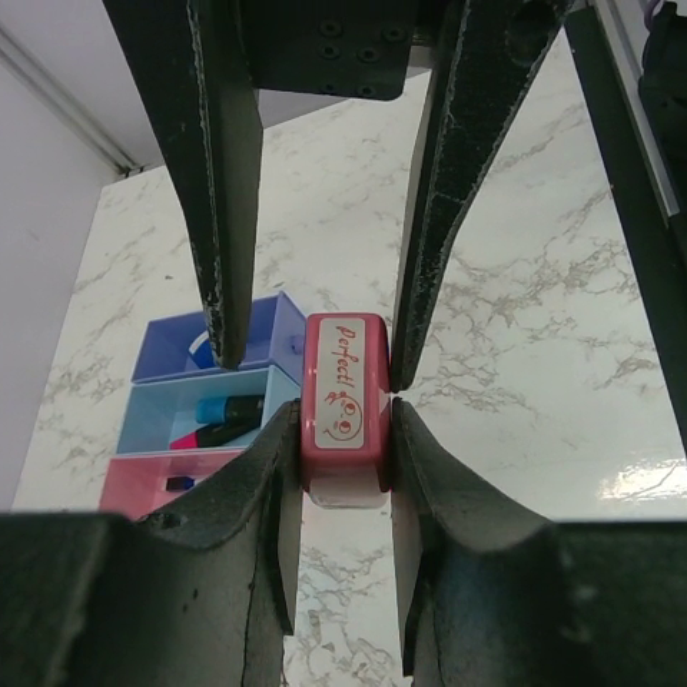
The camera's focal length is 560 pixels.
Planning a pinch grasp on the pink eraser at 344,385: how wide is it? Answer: Approximately 1.9 centimetres
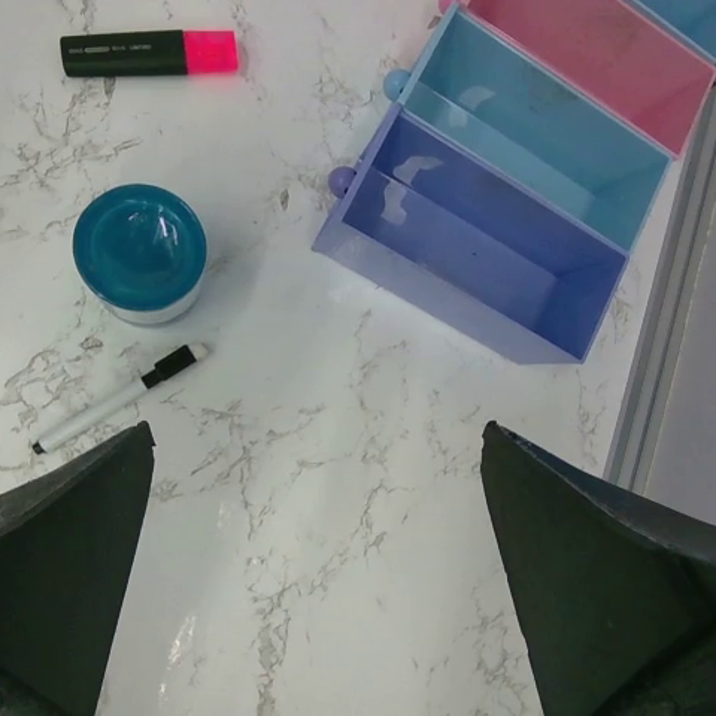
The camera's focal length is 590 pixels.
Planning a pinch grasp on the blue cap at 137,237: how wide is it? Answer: Approximately 6.4 centimetres
